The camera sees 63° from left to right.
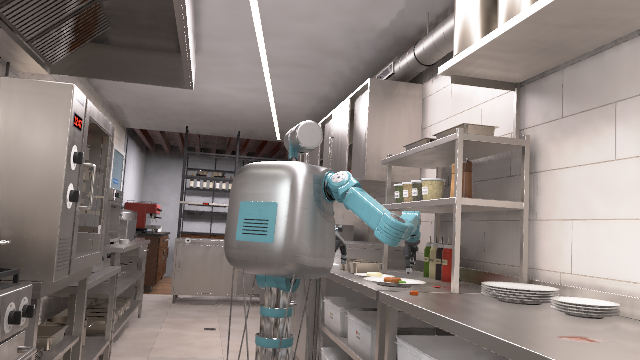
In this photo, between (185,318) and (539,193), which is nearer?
(539,193)

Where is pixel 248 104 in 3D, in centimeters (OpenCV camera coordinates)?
(-82.1, -86.7, 595.2)

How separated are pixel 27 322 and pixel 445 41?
2352 mm

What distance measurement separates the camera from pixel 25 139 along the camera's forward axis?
1896 millimetres

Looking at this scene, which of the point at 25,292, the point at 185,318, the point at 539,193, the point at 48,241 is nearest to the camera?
the point at 25,292

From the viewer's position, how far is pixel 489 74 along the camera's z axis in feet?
7.469

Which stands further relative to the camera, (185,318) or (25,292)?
(185,318)

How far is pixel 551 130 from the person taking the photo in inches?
84.00

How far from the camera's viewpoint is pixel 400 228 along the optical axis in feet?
5.498

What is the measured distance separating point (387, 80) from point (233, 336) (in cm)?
311.1

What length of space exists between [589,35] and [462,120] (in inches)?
44.58

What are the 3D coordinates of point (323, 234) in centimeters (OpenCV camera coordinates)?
(1.3, 20.1, 191.1)

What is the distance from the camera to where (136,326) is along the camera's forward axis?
17.640ft

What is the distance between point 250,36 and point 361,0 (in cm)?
103.2

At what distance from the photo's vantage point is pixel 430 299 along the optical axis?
184.5 centimetres

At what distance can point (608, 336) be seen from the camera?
1295mm

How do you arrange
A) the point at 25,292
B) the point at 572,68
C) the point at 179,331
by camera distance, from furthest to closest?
the point at 179,331, the point at 572,68, the point at 25,292

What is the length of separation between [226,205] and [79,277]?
5085 millimetres

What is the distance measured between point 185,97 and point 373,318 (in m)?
4.110

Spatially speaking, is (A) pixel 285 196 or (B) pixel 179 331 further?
(B) pixel 179 331

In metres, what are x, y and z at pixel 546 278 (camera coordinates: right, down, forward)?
(0.915, 0.398, 2.094)

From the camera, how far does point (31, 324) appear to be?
186.0cm

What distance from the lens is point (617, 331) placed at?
4.525 ft
